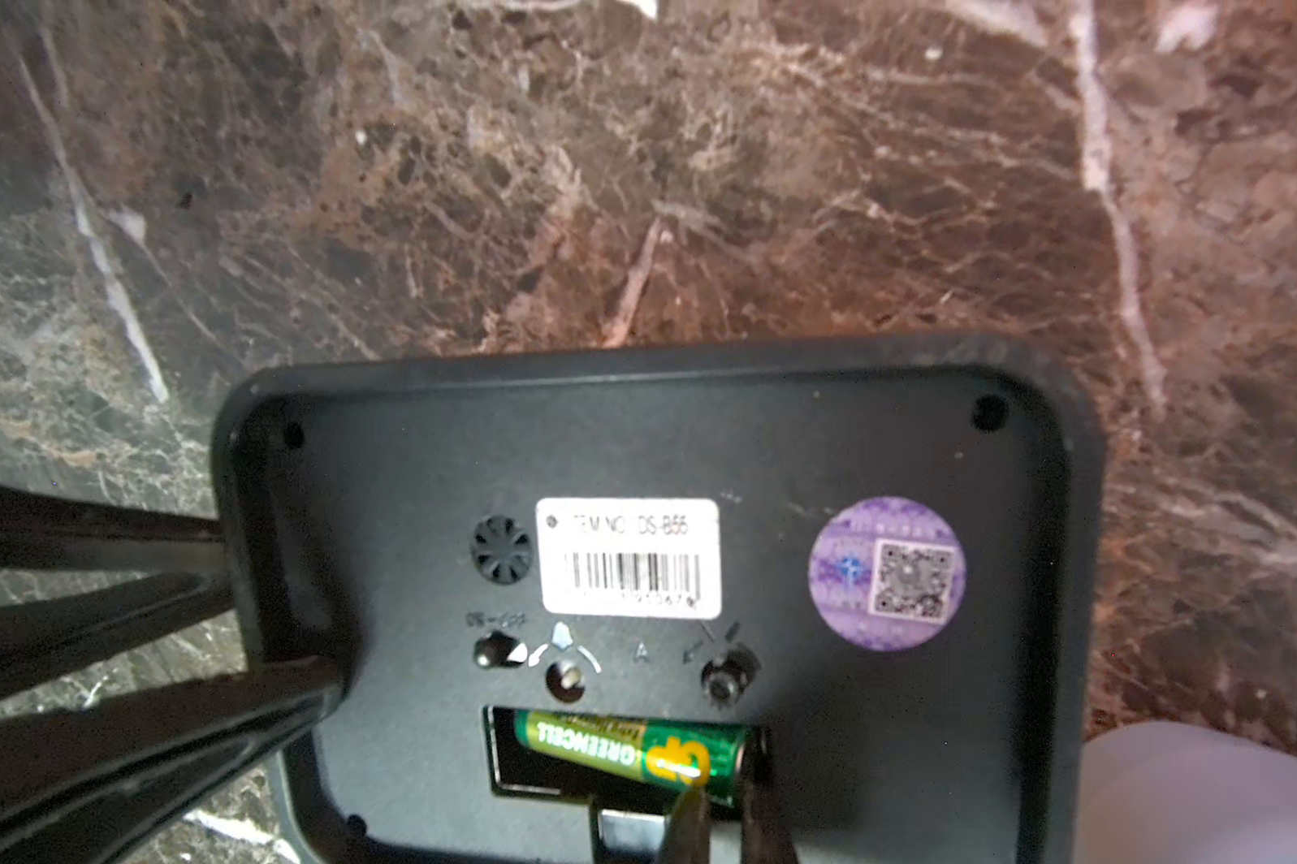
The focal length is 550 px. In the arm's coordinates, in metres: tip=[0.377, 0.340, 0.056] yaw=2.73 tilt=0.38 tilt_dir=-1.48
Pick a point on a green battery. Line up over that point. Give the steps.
Green battery: at (631, 748)
Where the gripper would land: (723, 812)
Error right in the image ≈ -0.017 m
Error up in the image ≈ 0.009 m
Image right, in the arm's axes = (cos(yaw), sin(yaw)) = (cos(2.73), sin(2.73)) = (-0.916, 0.400)
Image up, in the arm's axes = (-sin(yaw), cos(yaw)) = (-0.400, -0.916)
Move = error right × image right + error up × image up = -0.017 × (-0.916, 0.400) + 0.009 × (-0.400, -0.916) = (0.012, -0.015) m
Target = tip + move = (0.377, 0.340) + (0.012, -0.015) = (0.389, 0.325) m
Distance to move = √(0.012² + (-0.015)²) = 0.019 m
Lined up already (within 0.02 m)? 0.019 < 0.02, so yes
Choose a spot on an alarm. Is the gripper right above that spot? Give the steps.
Alarm: at (706, 584)
Where the gripper would land: (723, 812)
Error right in the image ≈ -0.003 m
Error up in the image ≈ 0.038 m
Image right, in the arm's axes = (cos(yaw), sin(yaw)) = (cos(2.73), sin(2.73)) = (-0.916, 0.400)
Image up, in the arm's axes = (-sin(yaw), cos(yaw)) = (-0.400, -0.916)
Move = error right × image right + error up × image up = -0.003 × (-0.916, 0.400) + 0.038 × (-0.400, -0.916) = (-0.012, -0.036) m
Target = tip + move = (0.377, 0.340) + (-0.012, -0.036) = (0.365, 0.304) m
Distance to move = √((-0.012)² + (-0.036)²) = 0.038 m
Lined up (within 0.02 m)? 0.038 ≥ 0.02, so no
